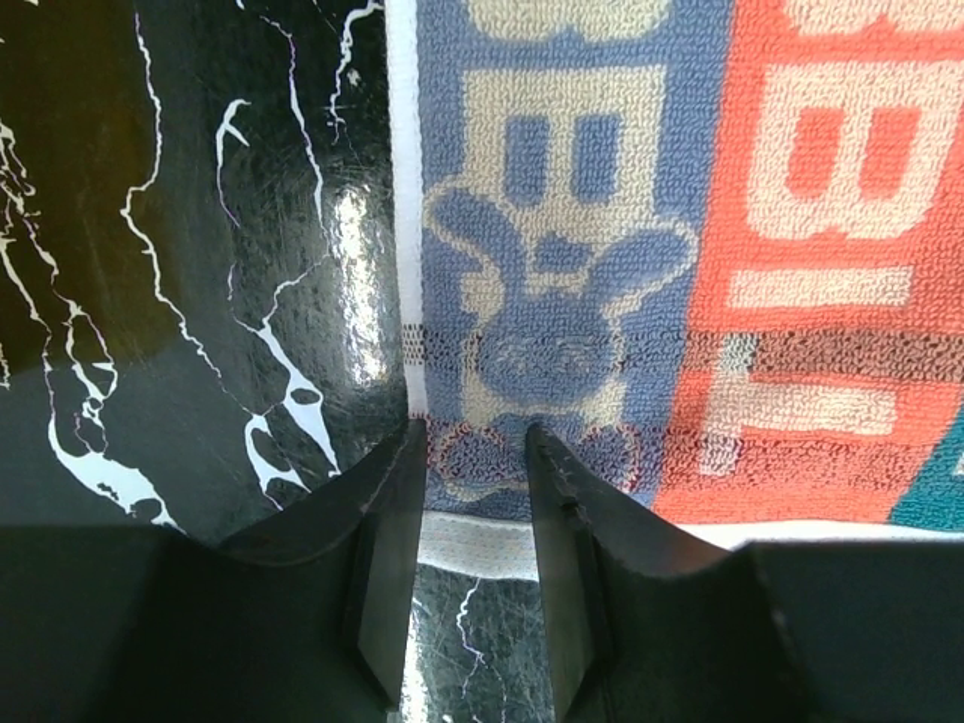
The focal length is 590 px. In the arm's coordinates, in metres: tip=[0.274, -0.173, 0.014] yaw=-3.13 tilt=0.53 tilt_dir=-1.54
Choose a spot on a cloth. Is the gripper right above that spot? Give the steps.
Cloth: pixel (681, 211)
Spot straight below the gripper: (476, 440)
Offset right in the picture: about 0.044 m
Offset up in the picture: about 0.058 m
Picture right, in the arm's axes = (cos(yaw), sin(yaw)) = (cos(-3.13), sin(-3.13)) = (-1.000, -0.012)
Picture up, in the arm's axes = (-sin(yaw), cos(yaw)) = (0.012, -1.000)
Move = offset right * picture right + offset up * picture up = 0.044 * (-1.000, -0.012) + 0.058 * (0.012, -1.000) = (-0.043, -0.059) m
Goal = tip + move = (0.274, -0.173) + (-0.043, -0.059) = (0.231, -0.232) m
Distance to move = sqrt((-0.043)^2 + (-0.059)^2) = 0.073 m
Lined up (within 0.02 m)? 0.073 >= 0.02, so no
